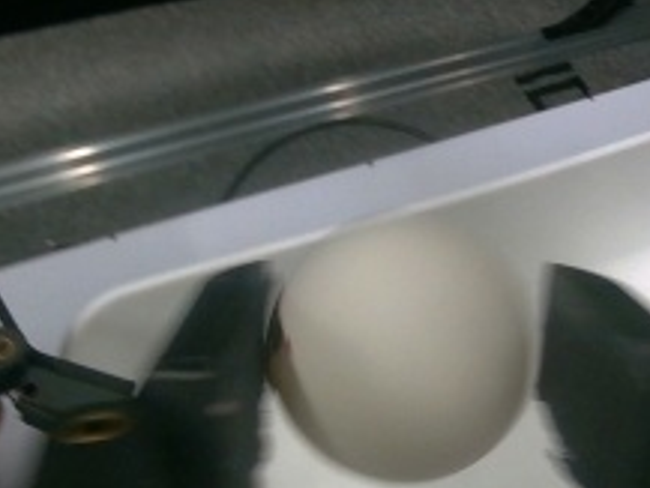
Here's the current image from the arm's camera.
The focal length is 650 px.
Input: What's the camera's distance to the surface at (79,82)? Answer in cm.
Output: about 134.1cm
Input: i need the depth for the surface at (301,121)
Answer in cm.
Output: about 127.7cm
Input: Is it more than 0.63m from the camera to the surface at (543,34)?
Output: yep
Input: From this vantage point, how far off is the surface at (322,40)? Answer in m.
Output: about 1.362m
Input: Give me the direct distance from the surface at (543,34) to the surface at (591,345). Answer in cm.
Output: about 136.1cm
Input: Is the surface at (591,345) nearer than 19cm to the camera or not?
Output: yep
